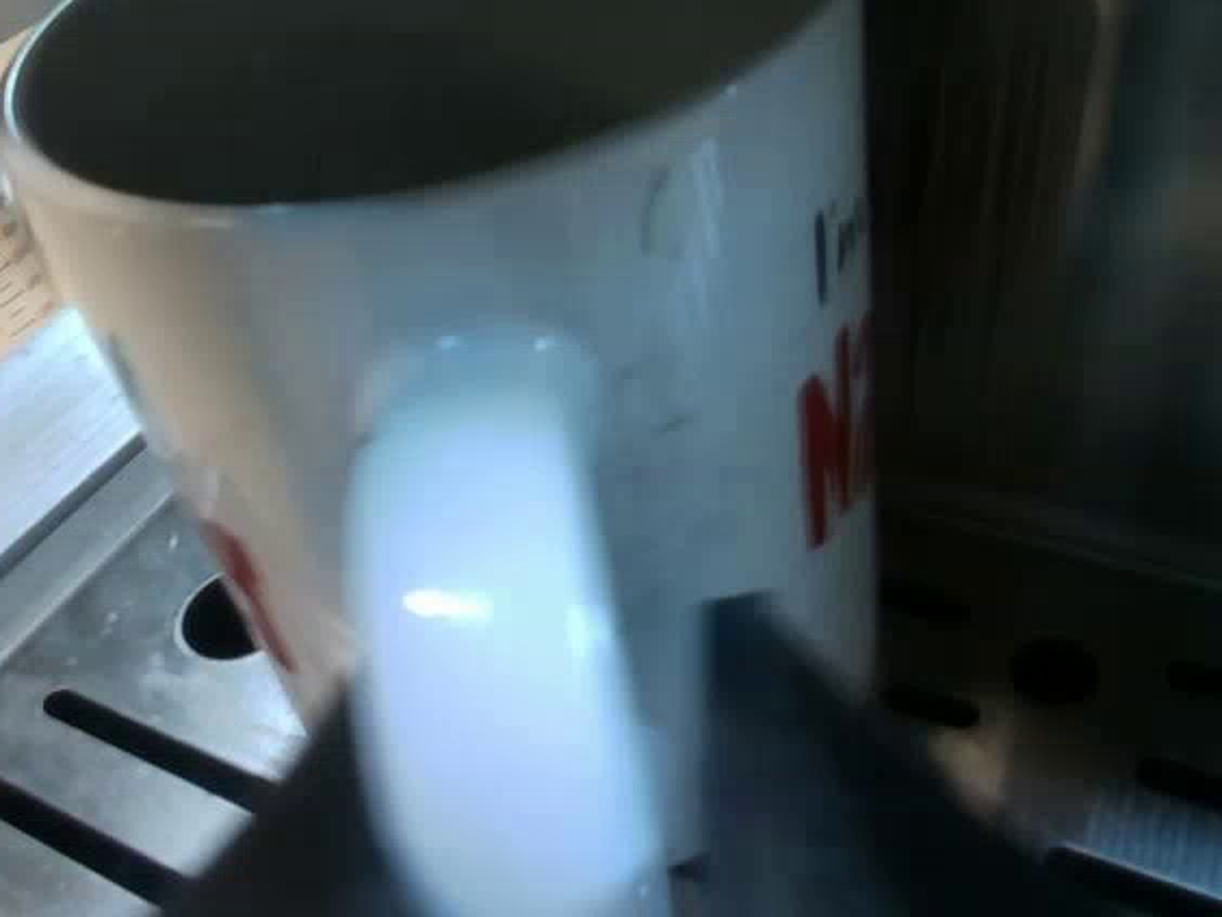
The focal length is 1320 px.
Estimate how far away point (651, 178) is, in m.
0.10
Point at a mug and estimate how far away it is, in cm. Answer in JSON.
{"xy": [445, 200], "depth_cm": 9.5}
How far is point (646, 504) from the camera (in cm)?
11.8
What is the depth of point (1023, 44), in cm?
14.5
